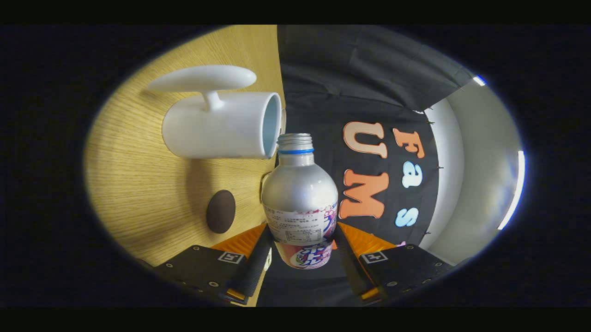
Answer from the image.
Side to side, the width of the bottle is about 5.9cm.
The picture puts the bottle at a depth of 9.9cm.
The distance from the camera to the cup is 8.8cm.
